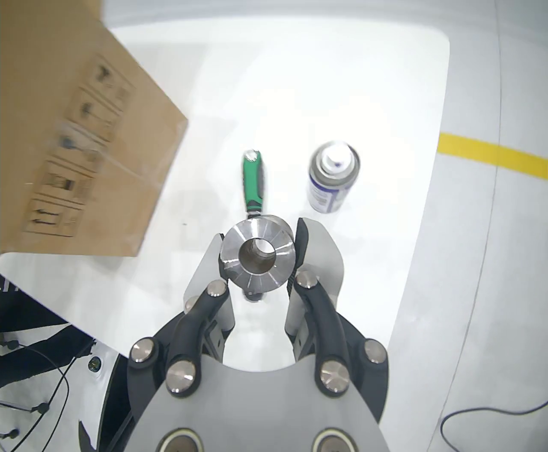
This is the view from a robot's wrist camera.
From the camera, how far is the spray can seen at x=331, y=180 in centimetres? Reply in plain English.
Around 17.8 cm.
the camera and the point at x=305, y=204 more than 20 cm apart?
yes
I want to know how far the ratchet seen at x=252, y=180 is from the camera. Measure in centimetres. Reply in plain English.
That's 27.0 cm.
Find which of the point at x=104, y=289 and the point at x=326, y=188 lies farther from the camera. Reply in plain English.
The farther one is the point at x=104, y=289.
Compare the depth of the point at x=440, y=329 and the point at x=75, y=252. Which is farther? Reply in plain English.
The more distant is the point at x=440, y=329.
Tell me the distance from the viewpoint to the point at x=113, y=100. Measure in centimetres. Reply in plain English.
Looks like 21.5 cm.
